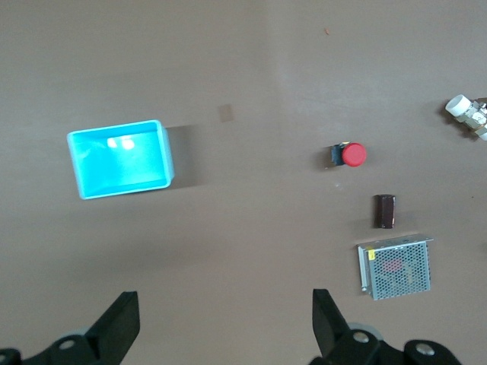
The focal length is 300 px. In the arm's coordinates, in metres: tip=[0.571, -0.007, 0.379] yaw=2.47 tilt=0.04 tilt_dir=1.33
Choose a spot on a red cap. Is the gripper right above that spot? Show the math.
Red cap: pixel (354, 155)
Where the gripper would land: (236, 192)
Error right in the picture ≈ 0.193 m
Error up in the picture ≈ 0.068 m
Picture right, in the arm's axes = (cos(yaw), sin(yaw)) = (cos(2.47), sin(2.47)) = (-0.783, 0.622)
Picture up, in the arm's axes = (-sin(yaw), cos(yaw)) = (-0.622, -0.783)
Move = error right × picture right + error up × picture up = 0.193 × (-0.783, 0.622) + 0.068 × (-0.622, -0.783) = (-0.193, 0.067) m
Target = tip + move = (0.571, -0.007) + (-0.193, 0.067) = (0.378, 0.060) m
Distance to move = √((-0.193)² + 0.067²) = 0.204 m
Lined up (within 0.02 m)? 0.204 ≥ 0.02, so no
